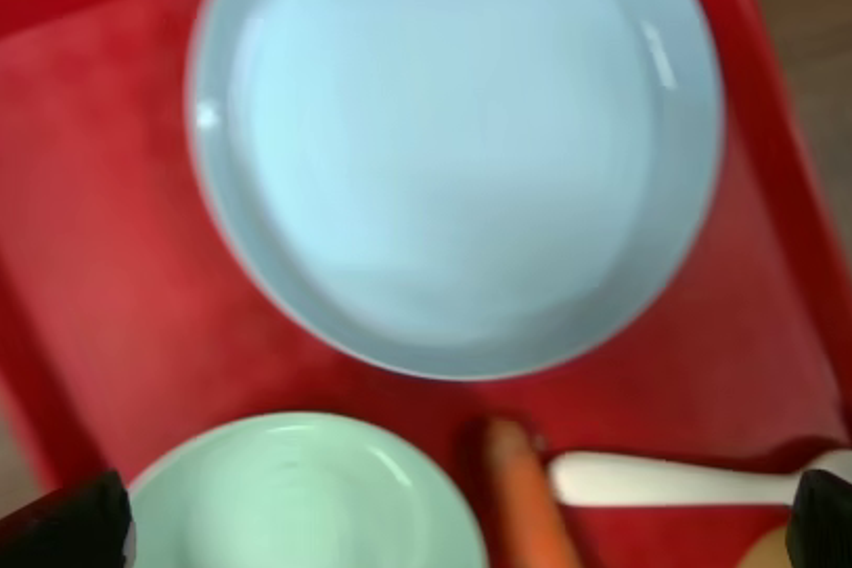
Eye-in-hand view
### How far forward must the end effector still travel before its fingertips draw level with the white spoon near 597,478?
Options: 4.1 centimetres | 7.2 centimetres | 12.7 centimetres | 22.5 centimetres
12.7 centimetres

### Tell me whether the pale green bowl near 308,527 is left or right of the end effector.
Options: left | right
left

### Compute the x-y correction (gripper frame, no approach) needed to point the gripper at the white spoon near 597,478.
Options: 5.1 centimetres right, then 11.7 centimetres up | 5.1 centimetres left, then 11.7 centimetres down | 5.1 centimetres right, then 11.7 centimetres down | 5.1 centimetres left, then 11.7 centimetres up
5.1 centimetres right, then 11.7 centimetres down

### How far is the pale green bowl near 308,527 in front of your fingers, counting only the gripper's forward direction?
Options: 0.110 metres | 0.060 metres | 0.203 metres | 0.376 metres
0.110 metres

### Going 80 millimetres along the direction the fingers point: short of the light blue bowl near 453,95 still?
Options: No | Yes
Yes

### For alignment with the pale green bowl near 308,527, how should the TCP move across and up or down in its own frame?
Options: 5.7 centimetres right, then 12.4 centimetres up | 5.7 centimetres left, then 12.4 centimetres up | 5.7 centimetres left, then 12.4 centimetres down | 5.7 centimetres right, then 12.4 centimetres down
5.7 centimetres left, then 12.4 centimetres down

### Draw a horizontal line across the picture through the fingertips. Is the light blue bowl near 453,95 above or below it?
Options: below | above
above

